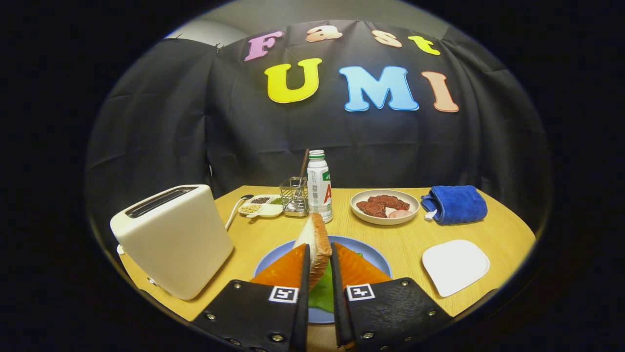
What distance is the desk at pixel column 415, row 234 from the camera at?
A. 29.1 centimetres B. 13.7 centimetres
A
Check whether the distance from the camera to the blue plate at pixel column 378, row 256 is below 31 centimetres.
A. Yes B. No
A
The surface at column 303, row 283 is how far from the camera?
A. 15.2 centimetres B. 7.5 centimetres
B
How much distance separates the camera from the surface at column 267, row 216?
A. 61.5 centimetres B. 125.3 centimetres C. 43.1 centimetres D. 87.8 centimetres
C
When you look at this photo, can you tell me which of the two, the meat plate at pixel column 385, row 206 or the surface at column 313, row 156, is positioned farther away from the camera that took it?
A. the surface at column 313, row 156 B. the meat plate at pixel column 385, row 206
B
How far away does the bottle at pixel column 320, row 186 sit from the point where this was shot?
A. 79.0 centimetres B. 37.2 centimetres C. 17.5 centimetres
B
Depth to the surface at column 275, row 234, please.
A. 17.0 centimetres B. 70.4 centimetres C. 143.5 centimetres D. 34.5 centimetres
D
